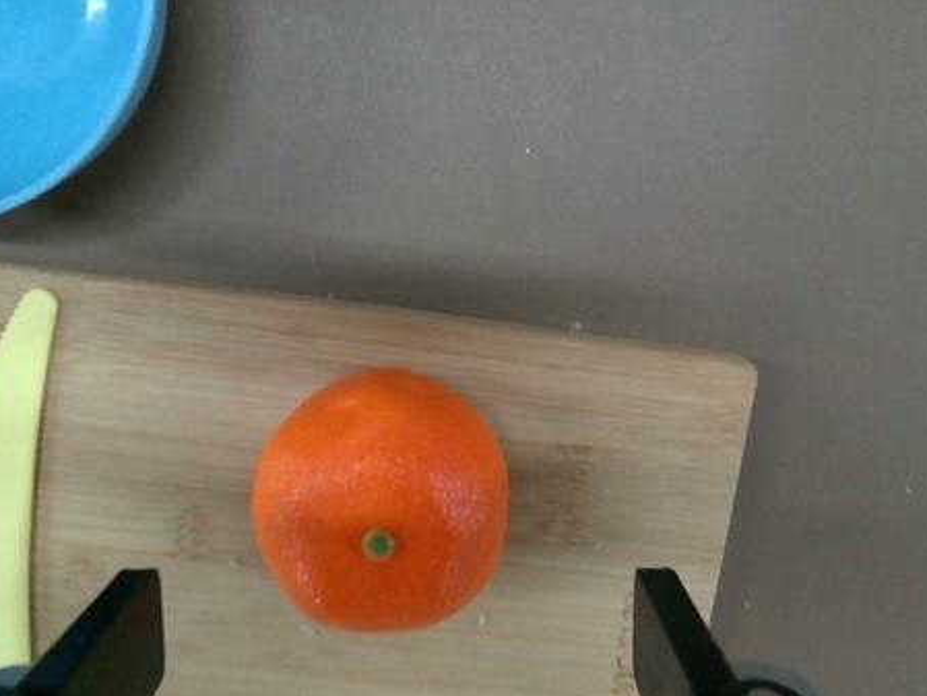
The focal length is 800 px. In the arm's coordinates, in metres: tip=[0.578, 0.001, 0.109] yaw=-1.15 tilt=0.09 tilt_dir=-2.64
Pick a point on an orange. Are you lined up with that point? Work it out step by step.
Orange: pixel (382, 480)
Spot straight below the gripper: (409, 492)
Offset right in the picture ≈ -0.006 m
Offset up in the picture ≈ 0.003 m
Picture right, in the arm's axes = (cos(yaw), sin(yaw)) = (cos(-1.15), sin(-1.15)) = (0.408, -0.913)
Picture up, in the arm's axes = (-sin(yaw), cos(yaw)) = (0.913, 0.408)
Move = offset right · picture right + offset up · picture up = -0.006 · (0.408, -0.913) + 0.003 · (0.913, 0.408) = (0.000, 0.007) m
New position = tip + move = (0.578, 0.001) + (0.000, 0.007) = (0.578, 0.008) m
Length of the move = √(0.000² + 0.007²) = 0.007 m
Lined up (within 0.02 m)? 0.007 < 0.02, so yes
